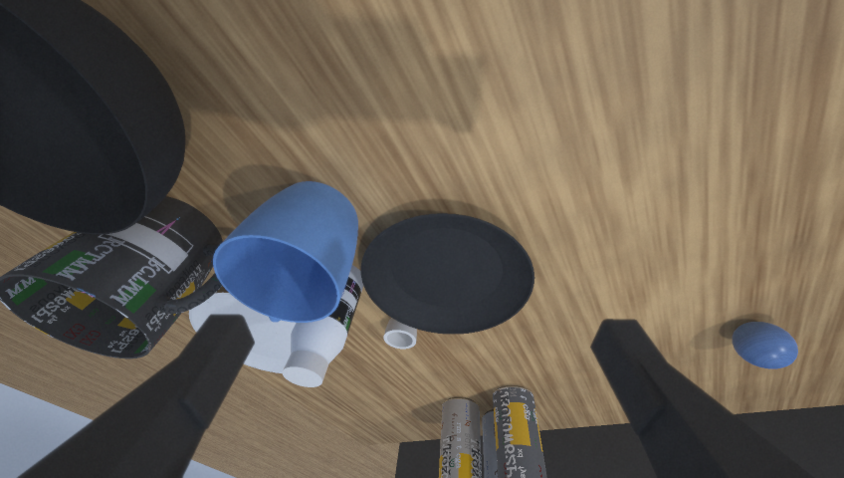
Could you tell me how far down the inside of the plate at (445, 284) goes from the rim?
about 15 millimetres

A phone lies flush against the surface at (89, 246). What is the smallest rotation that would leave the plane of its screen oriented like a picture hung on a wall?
about 2 deg

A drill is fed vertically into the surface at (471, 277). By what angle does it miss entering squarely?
about 0 deg

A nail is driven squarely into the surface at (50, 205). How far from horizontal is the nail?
about 4 deg

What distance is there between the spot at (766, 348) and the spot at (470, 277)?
about 253 millimetres

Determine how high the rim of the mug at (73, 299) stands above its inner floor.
about 99 millimetres

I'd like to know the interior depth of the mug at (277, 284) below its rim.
about 73 millimetres

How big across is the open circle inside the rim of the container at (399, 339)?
about 28 millimetres

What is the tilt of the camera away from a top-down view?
about 40 deg

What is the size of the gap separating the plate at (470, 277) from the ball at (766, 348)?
about 193 millimetres

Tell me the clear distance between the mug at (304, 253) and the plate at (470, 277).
about 9 millimetres

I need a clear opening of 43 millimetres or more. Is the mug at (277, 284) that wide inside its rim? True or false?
true

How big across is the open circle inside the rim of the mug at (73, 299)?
about 89 millimetres

